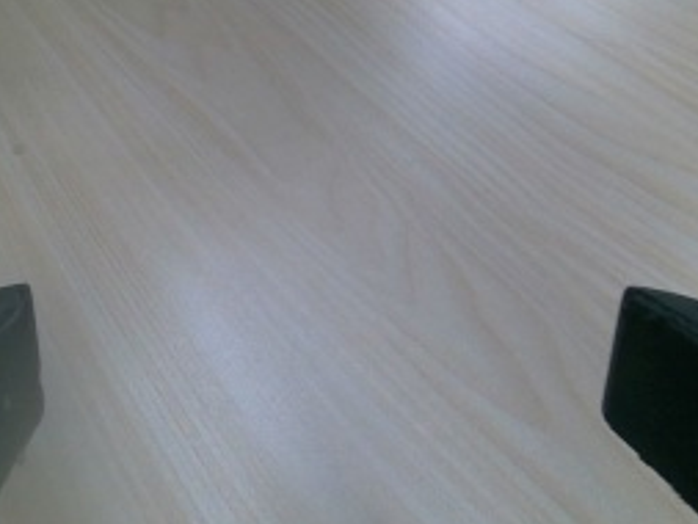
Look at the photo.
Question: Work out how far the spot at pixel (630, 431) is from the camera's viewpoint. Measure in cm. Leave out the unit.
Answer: 8.4

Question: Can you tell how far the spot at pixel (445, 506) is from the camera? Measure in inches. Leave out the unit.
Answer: 6.8

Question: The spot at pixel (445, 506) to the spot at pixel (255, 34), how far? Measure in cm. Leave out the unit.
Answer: 22.7

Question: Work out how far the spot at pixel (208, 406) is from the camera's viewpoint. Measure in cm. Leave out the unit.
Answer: 18.2

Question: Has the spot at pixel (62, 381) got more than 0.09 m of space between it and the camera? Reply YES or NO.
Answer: YES

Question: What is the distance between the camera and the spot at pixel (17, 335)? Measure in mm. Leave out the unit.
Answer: 77

